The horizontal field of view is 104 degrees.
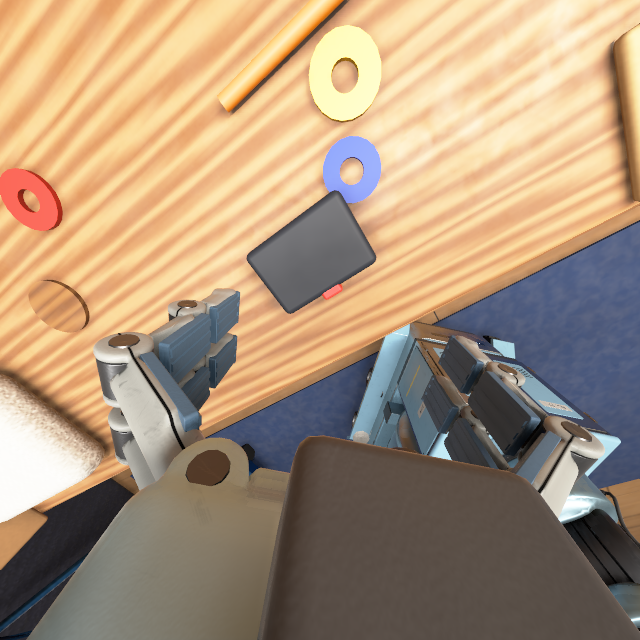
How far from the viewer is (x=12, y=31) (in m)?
0.239

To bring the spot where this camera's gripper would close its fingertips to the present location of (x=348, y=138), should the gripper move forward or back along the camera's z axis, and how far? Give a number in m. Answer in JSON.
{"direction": "forward", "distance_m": 0.103}

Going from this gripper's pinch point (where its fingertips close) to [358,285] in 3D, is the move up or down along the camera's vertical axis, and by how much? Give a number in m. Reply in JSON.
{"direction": "up", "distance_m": 0.062}

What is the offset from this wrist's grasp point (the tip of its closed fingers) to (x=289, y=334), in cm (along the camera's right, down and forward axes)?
(-5.4, 0.4, 20.7)

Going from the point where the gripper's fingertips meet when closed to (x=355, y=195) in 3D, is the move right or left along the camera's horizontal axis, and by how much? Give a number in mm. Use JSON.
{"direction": "right", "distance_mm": 29}

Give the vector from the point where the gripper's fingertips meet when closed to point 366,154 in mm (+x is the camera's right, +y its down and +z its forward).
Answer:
(38, -189, 108)

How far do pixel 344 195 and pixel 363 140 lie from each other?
0.173ft

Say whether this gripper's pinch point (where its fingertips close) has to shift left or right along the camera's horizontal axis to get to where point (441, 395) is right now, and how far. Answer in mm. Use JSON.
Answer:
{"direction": "right", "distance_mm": 57}

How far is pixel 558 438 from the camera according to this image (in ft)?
0.252

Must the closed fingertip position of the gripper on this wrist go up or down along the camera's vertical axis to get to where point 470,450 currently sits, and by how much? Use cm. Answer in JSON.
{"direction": "down", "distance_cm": 4.0}

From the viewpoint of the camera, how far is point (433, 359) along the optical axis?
2.500ft

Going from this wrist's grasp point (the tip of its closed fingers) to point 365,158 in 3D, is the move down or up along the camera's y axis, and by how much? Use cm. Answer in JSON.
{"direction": "up", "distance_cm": 18.5}

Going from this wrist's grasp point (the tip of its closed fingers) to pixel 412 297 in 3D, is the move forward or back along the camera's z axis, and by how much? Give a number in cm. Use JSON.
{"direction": "forward", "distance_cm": 17.3}

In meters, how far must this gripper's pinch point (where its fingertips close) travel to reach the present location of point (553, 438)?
0.097

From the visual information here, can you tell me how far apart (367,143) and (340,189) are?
49 millimetres

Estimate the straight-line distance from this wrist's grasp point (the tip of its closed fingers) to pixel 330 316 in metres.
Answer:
0.193

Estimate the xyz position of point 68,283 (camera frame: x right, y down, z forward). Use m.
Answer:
(-0.352, -0.051, 0.345)

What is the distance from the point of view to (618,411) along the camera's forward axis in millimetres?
1267

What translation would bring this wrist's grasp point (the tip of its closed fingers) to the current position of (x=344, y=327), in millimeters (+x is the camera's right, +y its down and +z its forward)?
(24, -7, 197)

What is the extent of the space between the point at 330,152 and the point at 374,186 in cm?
5.8
